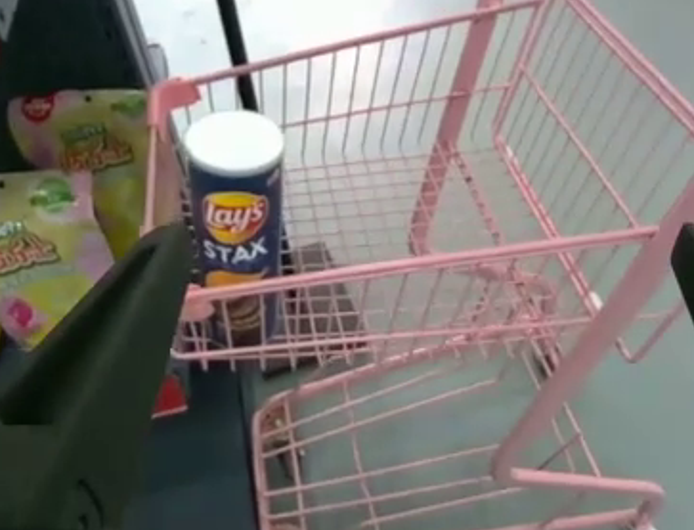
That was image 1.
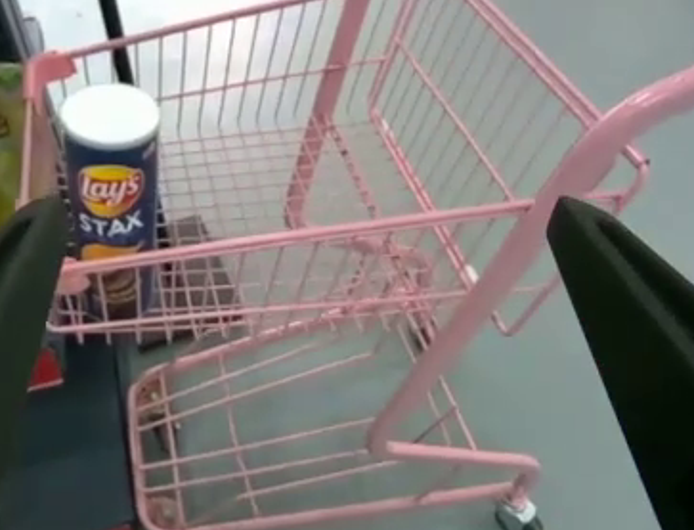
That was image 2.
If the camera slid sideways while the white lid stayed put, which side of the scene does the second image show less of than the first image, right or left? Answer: Left
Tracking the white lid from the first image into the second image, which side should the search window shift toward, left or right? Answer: Left
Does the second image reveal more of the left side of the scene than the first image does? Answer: No
